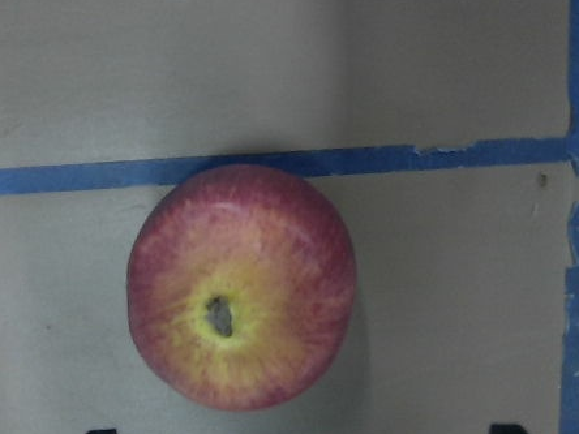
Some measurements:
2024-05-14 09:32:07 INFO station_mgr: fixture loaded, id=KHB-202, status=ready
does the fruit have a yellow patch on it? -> Yes, there's a yellow patch around the dark spot on it.
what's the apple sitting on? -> A greyish taped surface
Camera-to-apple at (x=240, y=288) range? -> 17.4 cm
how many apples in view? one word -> One
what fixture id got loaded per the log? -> The loaded fixture id is KHB-202.
